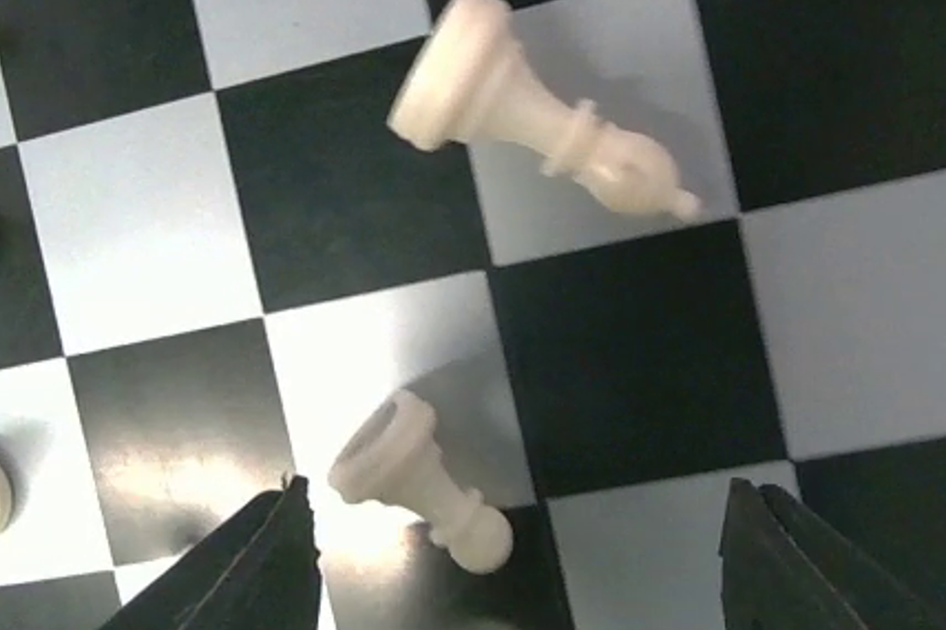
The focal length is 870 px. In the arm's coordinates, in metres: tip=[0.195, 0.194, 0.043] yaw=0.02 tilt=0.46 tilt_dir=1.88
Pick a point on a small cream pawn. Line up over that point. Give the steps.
Small cream pawn: at (421, 507)
Spot straight below the gripper: (538, 484)
Error right in the image ≈ -0.013 m
Error up in the image ≈ -0.001 m
Image right, in the arm's axes = (cos(yaw), sin(yaw)) = (cos(0.02), sin(0.02)) = (1.000, 0.020)
Image up, in the arm's axes = (-sin(yaw), cos(yaw)) = (-0.020, 1.000)
Move = error right * image right + error up * image up = -0.013 * (1.000, 0.020) + (-0.001) * (-0.020, 1.000) = (-0.013, -0.001) m
New position = tip + move = (0.195, 0.194) + (-0.013, -0.001) = (0.182, 0.193) m
Distance to move = sqrt((-0.013)^2 + (-0.001)^2) = 0.013 m
Lined up before moving (within 0.02 m)? 0.013 < 0.02, so yes
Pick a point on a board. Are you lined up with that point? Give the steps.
Board: at (858, 299)
Spot straight below the gripper: (538, 484)
Error right in the image ≈ 0.040 m
Error up in the image ≈ 0.025 m
Image right, in the arm's axes = (cos(yaw), sin(yaw)) = (cos(0.02), sin(0.02)) = (1.000, 0.020)
Image up, in the arm's axes = (-sin(yaw), cos(yaw)) = (-0.020, 1.000)
Move = error right * image right + error up * image up = 0.040 * (1.000, 0.020) + 0.025 * (-0.020, 1.000) = (0.040, 0.026) m
New position = tip + move = (0.195, 0.194) + (0.040, 0.026) = (0.235, 0.220) m
Distance to move = sqrt(0.040^2 + 0.026^2) = 0.048 m
Lined up (within 0.02 m)? 0.048 >= 0.02, so no
